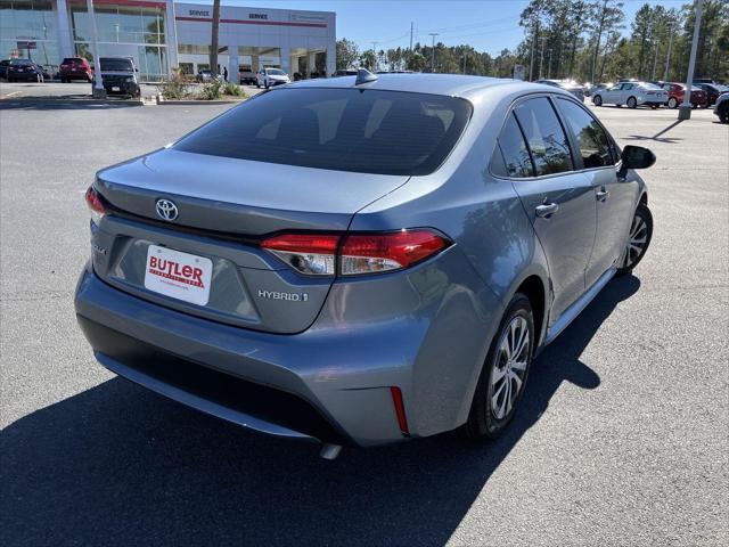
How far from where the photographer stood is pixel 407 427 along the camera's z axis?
2348mm

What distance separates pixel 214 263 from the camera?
2.31 m

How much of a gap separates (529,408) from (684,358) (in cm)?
133

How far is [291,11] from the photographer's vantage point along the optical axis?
7131 centimetres

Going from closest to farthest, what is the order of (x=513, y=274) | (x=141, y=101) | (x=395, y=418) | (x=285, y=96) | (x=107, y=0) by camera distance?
(x=395, y=418), (x=513, y=274), (x=285, y=96), (x=141, y=101), (x=107, y=0)

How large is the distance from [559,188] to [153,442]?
243 cm

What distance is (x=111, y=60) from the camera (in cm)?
2923

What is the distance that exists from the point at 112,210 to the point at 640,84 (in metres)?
40.9

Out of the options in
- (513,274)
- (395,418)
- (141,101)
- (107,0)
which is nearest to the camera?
(395,418)

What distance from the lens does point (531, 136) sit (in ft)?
10.9

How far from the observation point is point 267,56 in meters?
75.4

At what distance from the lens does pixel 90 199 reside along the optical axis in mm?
2826

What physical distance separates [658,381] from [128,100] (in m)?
25.0

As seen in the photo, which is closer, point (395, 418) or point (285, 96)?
point (395, 418)

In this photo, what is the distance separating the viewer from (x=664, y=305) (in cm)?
493

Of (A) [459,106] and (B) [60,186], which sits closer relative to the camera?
(A) [459,106]

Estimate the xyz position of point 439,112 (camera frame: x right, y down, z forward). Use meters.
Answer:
(0.35, -0.76, 2.96)

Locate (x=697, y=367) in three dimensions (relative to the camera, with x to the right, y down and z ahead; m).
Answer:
(2.08, 0.59, 3.90)

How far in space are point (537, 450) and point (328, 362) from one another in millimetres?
1372

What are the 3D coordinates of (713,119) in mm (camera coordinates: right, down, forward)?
(16103, -7119, 28828)

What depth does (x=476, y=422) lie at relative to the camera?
2.81m

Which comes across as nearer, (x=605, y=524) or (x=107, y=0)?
(x=605, y=524)

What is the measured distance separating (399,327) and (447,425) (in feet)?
1.85
